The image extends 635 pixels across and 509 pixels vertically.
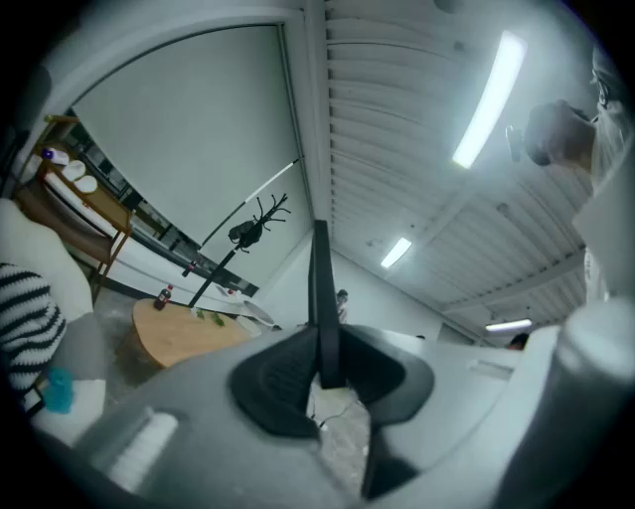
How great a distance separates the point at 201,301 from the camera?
1518 millimetres

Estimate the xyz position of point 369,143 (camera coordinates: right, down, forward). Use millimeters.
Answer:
(613, -1345, 1491)

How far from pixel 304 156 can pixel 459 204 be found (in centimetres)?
212.5

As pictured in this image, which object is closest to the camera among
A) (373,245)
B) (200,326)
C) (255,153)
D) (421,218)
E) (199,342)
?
(199,342)

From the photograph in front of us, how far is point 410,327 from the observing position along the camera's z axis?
3.139 m

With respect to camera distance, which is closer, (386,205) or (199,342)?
(199,342)

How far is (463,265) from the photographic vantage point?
1.876 meters

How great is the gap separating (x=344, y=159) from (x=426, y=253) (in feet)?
6.875

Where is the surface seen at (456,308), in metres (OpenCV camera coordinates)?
(3.185, 1.277, 2.542)

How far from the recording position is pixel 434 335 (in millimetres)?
2948

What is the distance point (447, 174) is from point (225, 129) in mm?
2265

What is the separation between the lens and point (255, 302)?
2779 mm

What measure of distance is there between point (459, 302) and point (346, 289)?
279.7 centimetres

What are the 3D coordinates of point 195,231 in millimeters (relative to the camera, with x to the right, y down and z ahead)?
(-1261, -234, 1296)

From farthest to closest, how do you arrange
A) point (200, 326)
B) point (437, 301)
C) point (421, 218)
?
point (437, 301) → point (421, 218) → point (200, 326)

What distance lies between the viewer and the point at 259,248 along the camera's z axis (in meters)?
2.285

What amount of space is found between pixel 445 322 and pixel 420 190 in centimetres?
373.6

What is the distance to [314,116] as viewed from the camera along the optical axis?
136.3cm

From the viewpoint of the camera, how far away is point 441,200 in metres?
1.439

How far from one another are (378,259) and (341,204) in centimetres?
170.9

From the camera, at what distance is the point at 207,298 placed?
5.202 feet

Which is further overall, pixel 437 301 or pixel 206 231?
pixel 437 301

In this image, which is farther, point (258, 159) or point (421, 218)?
point (421, 218)
